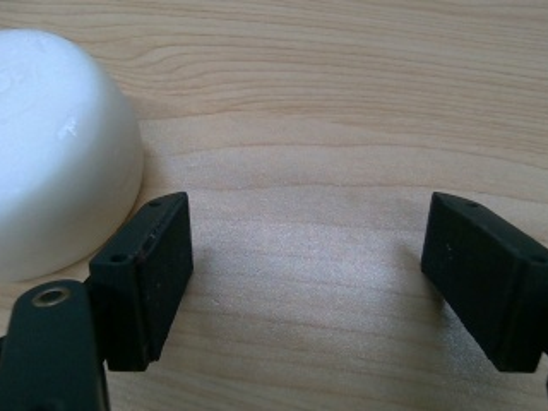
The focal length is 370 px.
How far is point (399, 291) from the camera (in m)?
0.102
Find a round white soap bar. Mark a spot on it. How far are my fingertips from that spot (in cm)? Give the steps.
Where the fingertips would meet: pixel (306, 227), depth ≈ 11.2 cm
Round white soap bar: pixel (28, 158), depth ≈ 8.1 cm
Ahead = object depth − fingertip depth = 8.1 − 11.2 = -3.1 cm
Right of the fingertips ≈ -6.3 cm
Down from the fingertips ≈ -1.7 cm
Straight-line distance = √(ahead² + right² + down²) = √((-3.1)² + (-6.3)² + (-1.7)²) = 7.2 cm
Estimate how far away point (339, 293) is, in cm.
10.2
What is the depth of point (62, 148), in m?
0.082
